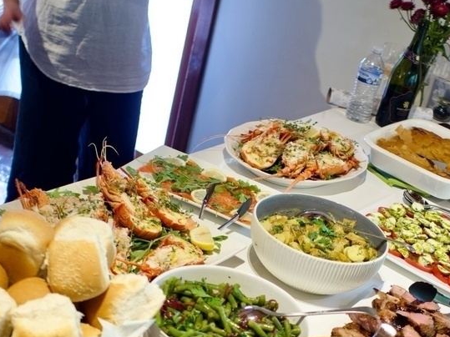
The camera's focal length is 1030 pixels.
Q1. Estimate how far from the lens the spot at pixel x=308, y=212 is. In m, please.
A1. That's 1.87 m.

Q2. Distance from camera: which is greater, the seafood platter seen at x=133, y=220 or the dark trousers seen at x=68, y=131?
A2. It's the dark trousers.

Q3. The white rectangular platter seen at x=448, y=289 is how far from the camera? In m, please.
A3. Depth: 1.85 m.

